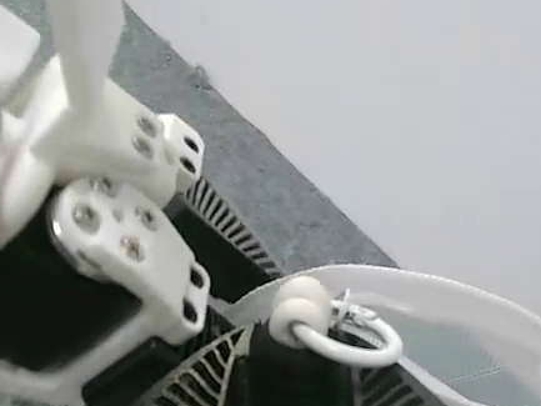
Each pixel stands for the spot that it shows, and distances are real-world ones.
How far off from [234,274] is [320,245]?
387mm

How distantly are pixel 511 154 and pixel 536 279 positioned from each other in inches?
4.64

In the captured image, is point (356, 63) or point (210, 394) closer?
point (210, 394)

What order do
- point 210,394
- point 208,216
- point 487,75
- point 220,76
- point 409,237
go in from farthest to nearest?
point 220,76 > point 409,237 > point 487,75 > point 208,216 > point 210,394

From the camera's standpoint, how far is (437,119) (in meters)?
0.526

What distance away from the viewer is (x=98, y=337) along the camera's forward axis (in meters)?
0.125

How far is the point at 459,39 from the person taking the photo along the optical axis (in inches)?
19.59

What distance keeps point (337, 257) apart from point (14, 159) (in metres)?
0.454

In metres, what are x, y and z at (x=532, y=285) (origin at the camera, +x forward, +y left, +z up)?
(0.499, -0.243, -0.076)

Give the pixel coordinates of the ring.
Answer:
[351, 339]

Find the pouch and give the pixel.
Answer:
(482,356)

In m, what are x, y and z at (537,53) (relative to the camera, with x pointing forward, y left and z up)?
(0.459, -0.224, 0.126)

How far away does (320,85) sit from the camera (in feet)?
1.965

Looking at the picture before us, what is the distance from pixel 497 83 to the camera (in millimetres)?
484

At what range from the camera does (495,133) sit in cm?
49.4

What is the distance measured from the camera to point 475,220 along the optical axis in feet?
1.715

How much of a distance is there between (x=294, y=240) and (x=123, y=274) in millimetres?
423

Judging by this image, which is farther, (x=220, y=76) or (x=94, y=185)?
(x=220, y=76)

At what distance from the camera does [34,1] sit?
637 mm
